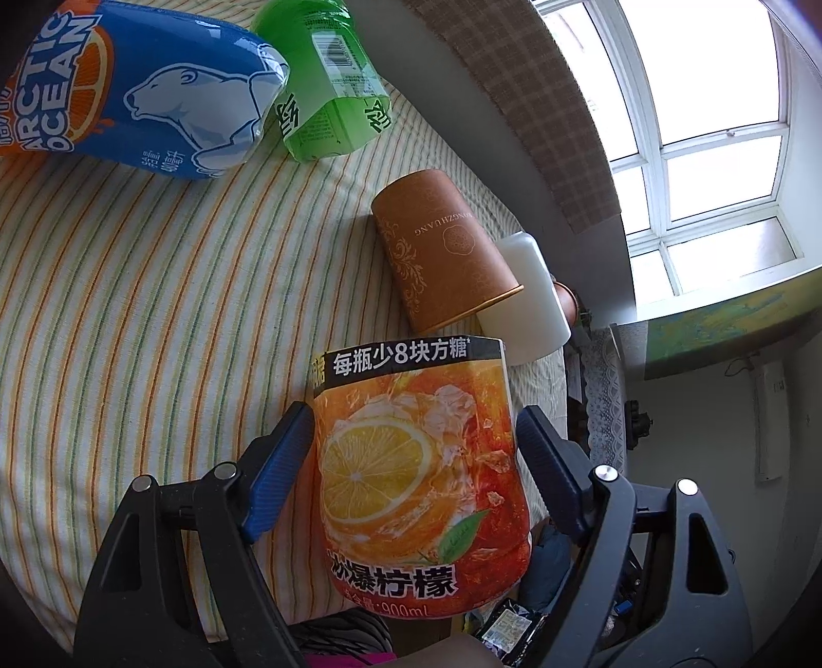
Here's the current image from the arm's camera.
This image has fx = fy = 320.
Measured from the camera, the brown cup at (x=449, y=267) is 153 mm away.
The depth of the striped bedcover is 88 mm.
For the brown cup at (x=449, y=267), the width is 53 mm.
